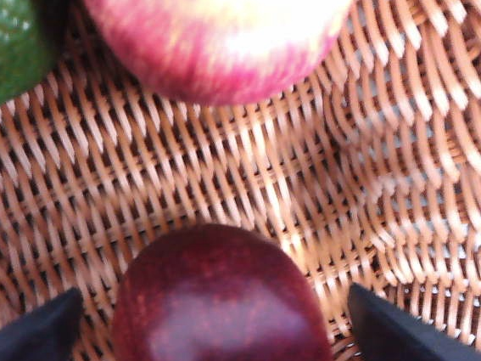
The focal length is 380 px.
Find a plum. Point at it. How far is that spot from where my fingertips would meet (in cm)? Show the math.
Where the fingertips would meet: pixel (219, 296), depth ≈ 12.3 cm
Plum: pixel (222, 322), depth ≈ 9.0 cm
Ahead = object depth - fingertip depth = 9.0 - 12.3 = -3.3 cm
Right of the fingertips ≈ 0.1 cm
Down from the fingertips ≈ -0.2 cm
Straight-line distance = √(ahead² + right² + down²) = √((-3.3)² + 0.1² + (-0.2)²) = 3.3 cm
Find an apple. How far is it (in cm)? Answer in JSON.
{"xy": [218, 42], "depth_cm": 8.1}
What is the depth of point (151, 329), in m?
0.094
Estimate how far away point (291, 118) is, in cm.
14.6
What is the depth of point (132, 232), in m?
0.143
